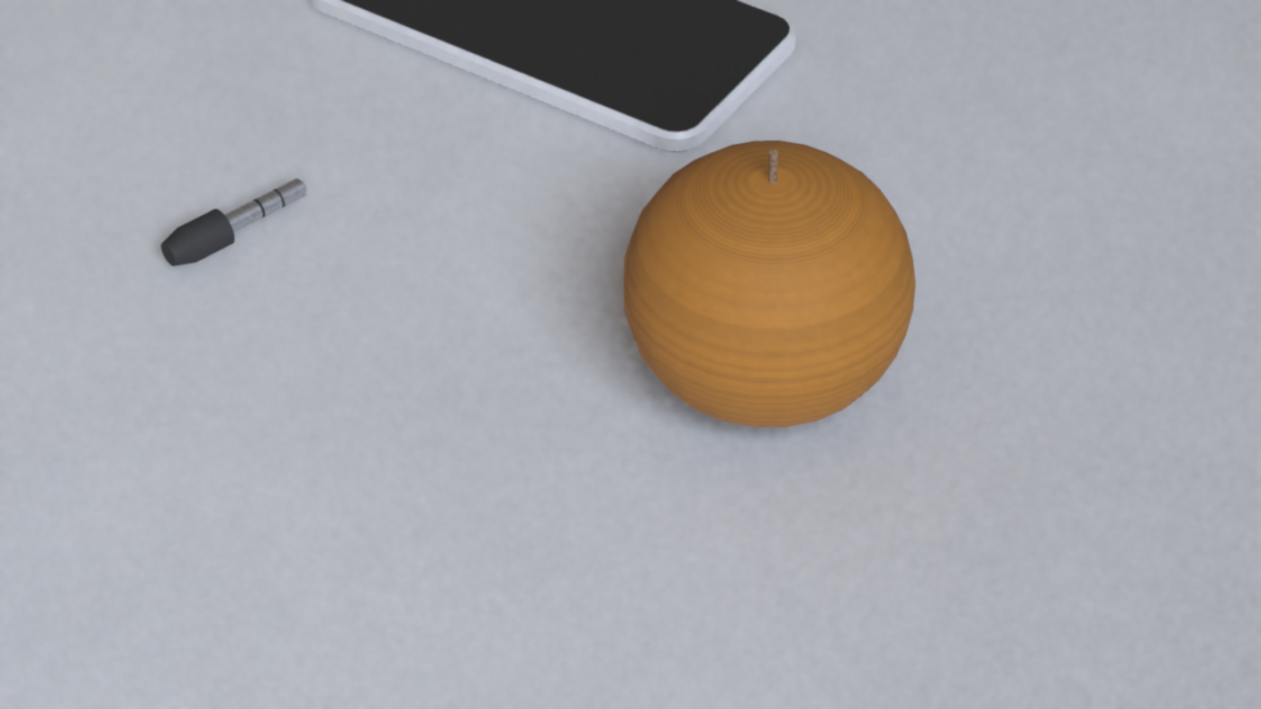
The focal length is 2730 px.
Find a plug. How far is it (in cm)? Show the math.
Location: (223, 227)
Edges: (164, 256), (304, 184)
Size in the image = √((304 − 164)² + (256 − 184)²) = 157 px
Physical size ≈ 5.2 cm
Depth = focal length × physical size ÷ size in the image = 2730 × 5.2 ÷ 157 = 90.4 cm
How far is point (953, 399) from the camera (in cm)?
80.0
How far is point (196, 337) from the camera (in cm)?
82.1
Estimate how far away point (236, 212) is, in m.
0.849
